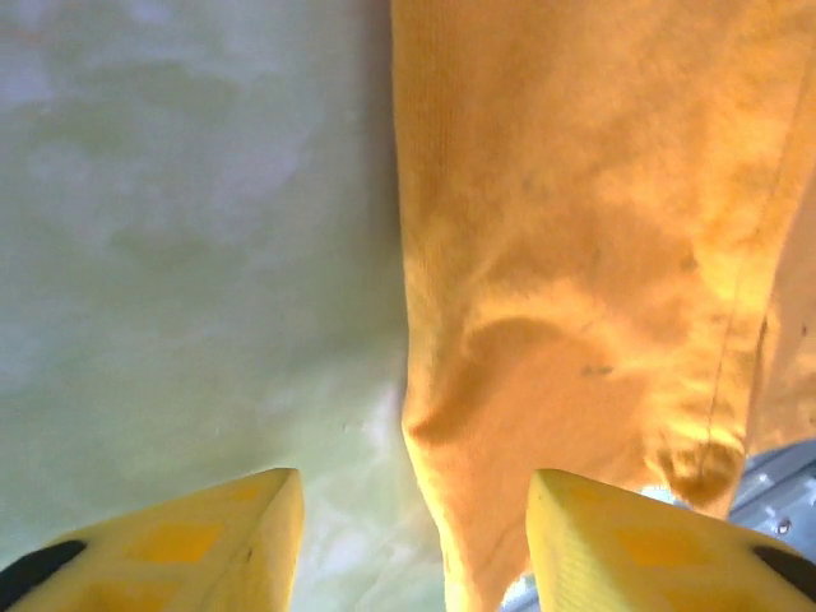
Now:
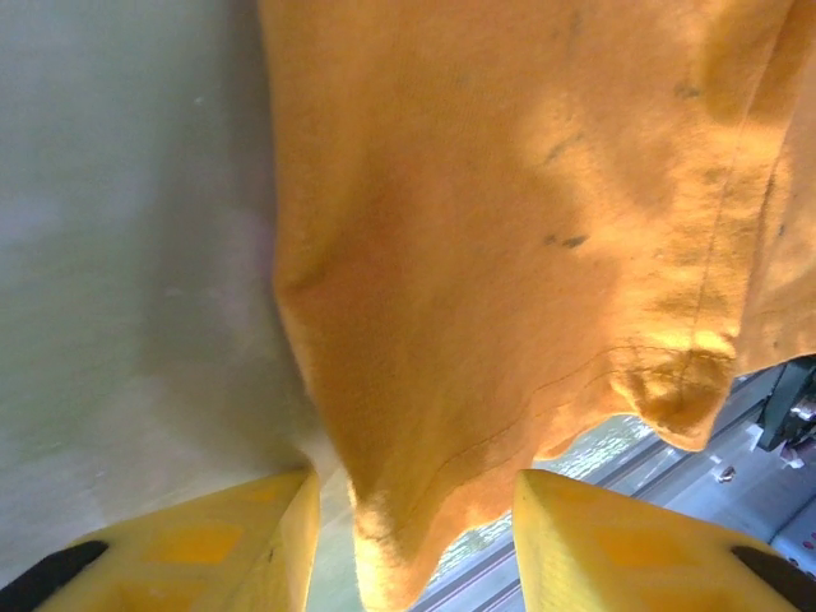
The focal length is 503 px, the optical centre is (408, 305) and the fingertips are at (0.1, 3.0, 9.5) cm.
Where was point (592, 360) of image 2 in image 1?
[626, 443]
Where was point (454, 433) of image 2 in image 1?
[518, 506]
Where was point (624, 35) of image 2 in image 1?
[634, 249]
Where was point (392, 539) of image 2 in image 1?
[471, 582]
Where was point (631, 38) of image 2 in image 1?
[640, 249]
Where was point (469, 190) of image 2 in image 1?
[526, 354]
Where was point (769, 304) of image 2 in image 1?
[802, 386]
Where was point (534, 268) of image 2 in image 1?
[576, 391]
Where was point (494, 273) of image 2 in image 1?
[546, 398]
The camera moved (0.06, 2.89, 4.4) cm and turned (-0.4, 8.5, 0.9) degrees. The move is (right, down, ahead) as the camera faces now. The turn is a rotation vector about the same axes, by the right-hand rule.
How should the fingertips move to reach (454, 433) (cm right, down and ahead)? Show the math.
Same point in image 1: (518, 506)
Lens distortion: small
With the camera's turn undone = (518, 506) rotated by (0.4, -8.5, -0.9) degrees = (445, 497)
Disparity in y = 497 − 433 = 64 px
Pixels from centre = 497 − 305 = 192 px
Depth = (focal length × move down − pixels from centre × move ahead) / disparity = (503 × 2.89 − 192 × 4.4) / 64 = (1453.67 − 844.8) / 64 = 608.87 / 64 = 9.5 cm
Right of the camera = (x − centre x) × depth / focal length = (454 − 408) × 9.5 / 503 = 0.9 cm
Down from the camera = (y − centre y) × depth / focal length = (433 − 305) × 9.5 / 503 = 2.4 cm
From the fingertips = (right, down, depth) − fingertips = (0.9, 2.4, 9.5) − (0.1, 3.0, 9.5) = (0.8, -0.6, 0.0) cm
Between the fingers? yes
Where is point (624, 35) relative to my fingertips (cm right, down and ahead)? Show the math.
Same point in image 1: (634, 249)
Lens distortion: small
With the camera's turn undone = (634, 249) rotated by (0.4, -8.5, -0.9) degrees = (549, 246)
Disparity in y = 246 − 35 = 211 px
Pixels from centre = 246 − 305 = -59 px
Depth = (focal length × move down − pixels from centre × move ahead) / disparity = (503 × 2.89 − (-59) × 4.4) / 211 = (1453.67 − (-259.6)) / 211 = 1713.27 / 211 = 8.1 cm
Right of the camera = (x − centre x) × depth / focal length = (624 − 408) × 8.1 / 503 = 3.5 cm
Down from the camera = (y − centre y) × depth / focal length = (35 − 305) × 8.1 / 503 = -4.3 cm
From the fingertips = (right, down, depth) − fingertips = (3.5, -4.3, 8.1) − (0.1, 3.0, 9.5) = (3.4, -7.3, -1.4) cm
Between the fingers? no
